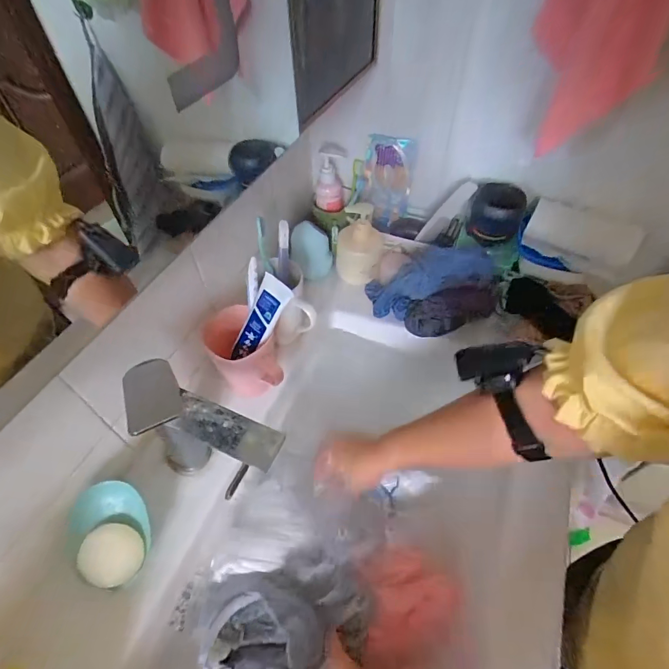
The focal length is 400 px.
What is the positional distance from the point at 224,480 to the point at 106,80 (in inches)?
30.51

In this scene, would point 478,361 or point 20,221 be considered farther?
point 20,221

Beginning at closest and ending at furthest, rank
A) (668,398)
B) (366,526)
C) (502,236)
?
(668,398) → (366,526) → (502,236)

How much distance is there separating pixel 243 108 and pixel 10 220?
496 millimetres

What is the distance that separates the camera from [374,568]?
483 millimetres

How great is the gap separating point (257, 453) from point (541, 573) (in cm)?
35.8

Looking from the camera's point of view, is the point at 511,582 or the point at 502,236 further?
the point at 502,236

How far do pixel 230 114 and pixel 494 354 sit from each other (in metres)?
0.731

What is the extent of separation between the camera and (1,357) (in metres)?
0.577

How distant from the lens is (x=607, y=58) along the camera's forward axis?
42.2 centimetres

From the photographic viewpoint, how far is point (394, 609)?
0.454 metres

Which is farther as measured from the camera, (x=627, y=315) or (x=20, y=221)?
(x=20, y=221)

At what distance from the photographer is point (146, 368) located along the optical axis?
399 millimetres

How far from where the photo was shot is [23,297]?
1.908 feet

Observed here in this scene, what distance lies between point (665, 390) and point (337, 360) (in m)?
0.451

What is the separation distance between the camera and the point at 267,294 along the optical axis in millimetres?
480

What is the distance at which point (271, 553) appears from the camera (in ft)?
1.627

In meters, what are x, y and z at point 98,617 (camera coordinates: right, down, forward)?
(-0.250, 0.301, 0.426)

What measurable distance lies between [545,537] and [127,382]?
500mm

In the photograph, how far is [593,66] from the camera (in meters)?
0.430

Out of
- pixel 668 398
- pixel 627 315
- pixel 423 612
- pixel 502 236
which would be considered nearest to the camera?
pixel 668 398

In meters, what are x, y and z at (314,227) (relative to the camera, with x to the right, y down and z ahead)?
(-0.033, -0.179, 0.670)

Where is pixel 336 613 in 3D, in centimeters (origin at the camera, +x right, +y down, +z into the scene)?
(0.3, 31.0, 44.7)
